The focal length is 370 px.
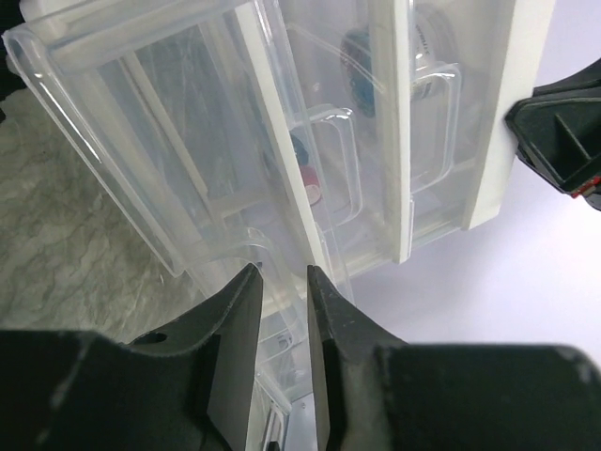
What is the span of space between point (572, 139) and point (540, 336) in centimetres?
46.4

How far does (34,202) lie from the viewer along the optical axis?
182 millimetres

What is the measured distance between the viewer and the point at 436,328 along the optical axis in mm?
619

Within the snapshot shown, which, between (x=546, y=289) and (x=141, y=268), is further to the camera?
(x=546, y=289)

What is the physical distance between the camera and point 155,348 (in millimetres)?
67

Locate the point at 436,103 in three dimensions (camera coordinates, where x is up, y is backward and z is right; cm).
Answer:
(7.9, -23.2, 8.7)

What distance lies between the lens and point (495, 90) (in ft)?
0.700

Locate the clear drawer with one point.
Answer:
[114, 142]

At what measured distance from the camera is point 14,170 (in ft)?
0.572

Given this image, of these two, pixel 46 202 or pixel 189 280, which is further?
pixel 189 280

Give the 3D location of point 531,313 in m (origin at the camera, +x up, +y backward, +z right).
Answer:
(-0.137, -0.582, 0.371)

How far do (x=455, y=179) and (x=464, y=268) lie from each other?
1.139ft

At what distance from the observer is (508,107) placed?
222 millimetres

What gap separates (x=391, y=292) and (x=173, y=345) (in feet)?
1.886

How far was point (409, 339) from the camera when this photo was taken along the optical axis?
2.078 ft

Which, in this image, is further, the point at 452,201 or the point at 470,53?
the point at 452,201

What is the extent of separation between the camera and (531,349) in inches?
1.30

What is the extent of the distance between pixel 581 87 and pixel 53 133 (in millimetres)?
322
